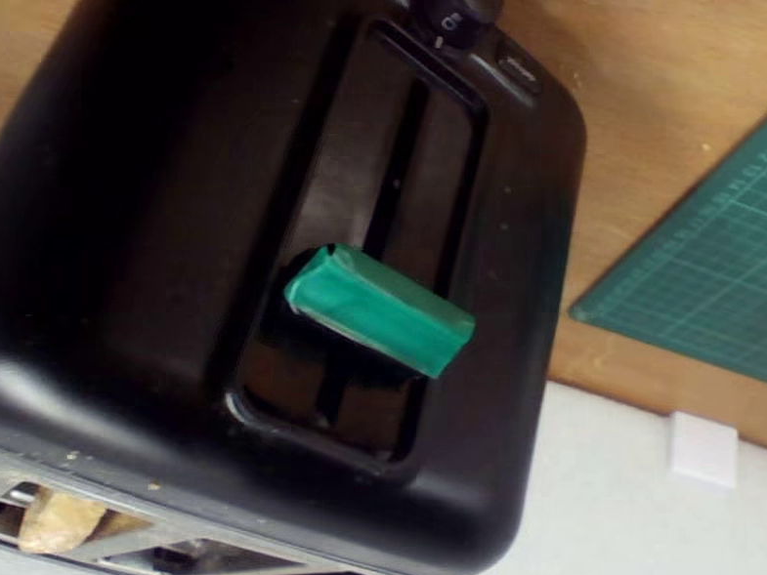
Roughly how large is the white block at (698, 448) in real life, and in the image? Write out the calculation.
True size ≈ 7.3 cm
Opposite edges: (670, 441), (736, 458)
Size in pixels = √((736 - 670)² + (458 - 441)²) = 68 px
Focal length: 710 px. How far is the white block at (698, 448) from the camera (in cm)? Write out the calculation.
Distance from the camera = focal length × true size / size in pixels = 710 × 7.3 / 68 = 76.2 cm
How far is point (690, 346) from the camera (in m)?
0.627
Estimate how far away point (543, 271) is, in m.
0.329
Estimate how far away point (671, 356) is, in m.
0.654
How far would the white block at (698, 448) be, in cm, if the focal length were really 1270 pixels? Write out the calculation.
Distance from the camera = focal length × true size / size in pixels = 1270 × 7.3 / 68 = 136.3 cm
